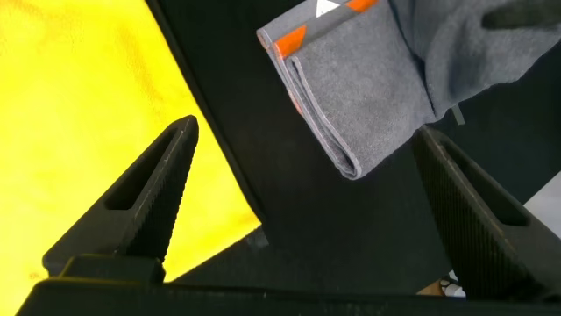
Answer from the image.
Calculate the distance from the yellow towel at pixel (79, 96) to point (126, 46).
Approx. 5.8 cm
From the camera, how far is the yellow towel at pixel (79, 96)?
Approx. 23.2 cm
What's the camera depth reading for the grey towel at pixel (351, 79)?
Approx. 31.5 cm
At what distance from the camera does point (505, 53) appear?
Approx. 23.7 cm
Depth reading at point (518, 63)?
Approx. 23.7 cm
Which one's further back, point (402, 140) or point (126, 46)?
Point (402, 140)
Is it the case that point (280, 27) is closer to the camera than point (130, 115)? Yes or no?
No
What's the depth of point (542, 49) in this frame?
Approx. 22.7 cm
